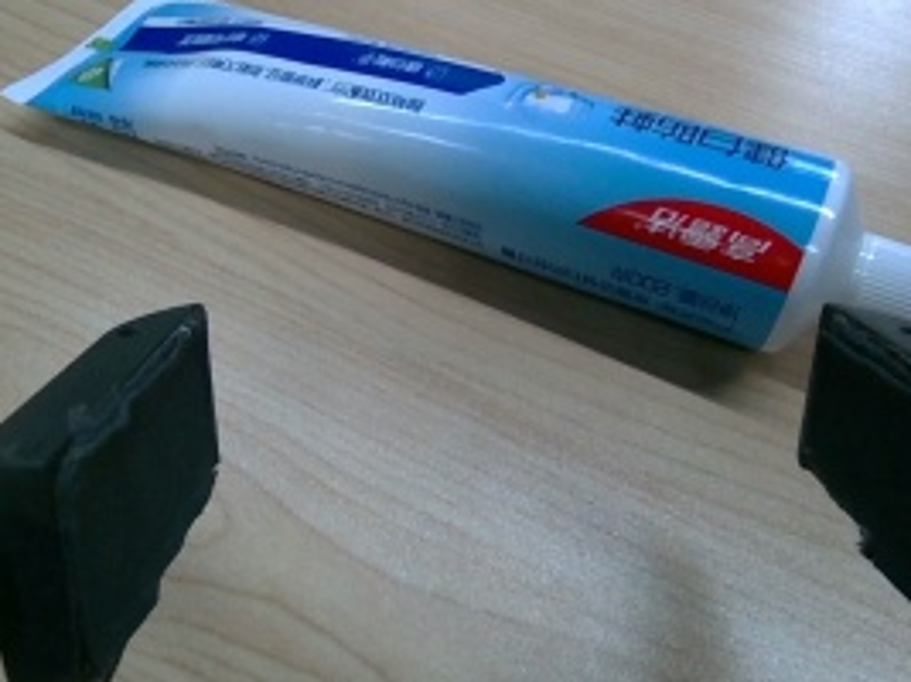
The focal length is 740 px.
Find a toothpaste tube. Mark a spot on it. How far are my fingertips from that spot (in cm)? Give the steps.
Where the fingertips would meet: at (500, 356), depth ~ 11.2 cm
Toothpaste tube: at (687, 219), depth ~ 13.0 cm
Ahead = object depth - fingertip depth = 13.0 - 11.2 = 1.8 cm
Right of the fingertips ~ 3.4 cm
Down from the fingertips ~ -2.3 cm
Straight-line distance = sqrt(ahead**2 + right**2 + down**2) = sqrt(1.8**2 + 3.4**2 + (-2.3)**2) = 4.5 cm
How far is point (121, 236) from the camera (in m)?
0.170
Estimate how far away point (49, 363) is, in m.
0.150
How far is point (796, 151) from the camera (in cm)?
13.3
